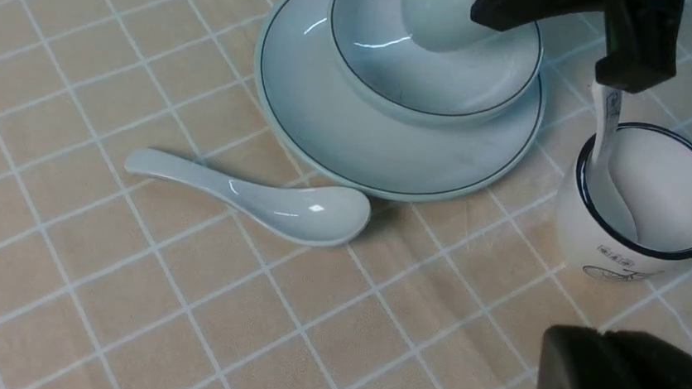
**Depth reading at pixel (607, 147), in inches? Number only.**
15.3

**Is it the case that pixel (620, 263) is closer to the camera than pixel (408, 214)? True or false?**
True

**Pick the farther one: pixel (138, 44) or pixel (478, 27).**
pixel (138, 44)

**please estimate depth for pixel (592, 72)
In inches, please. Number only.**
20.0

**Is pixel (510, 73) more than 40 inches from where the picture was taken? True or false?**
False

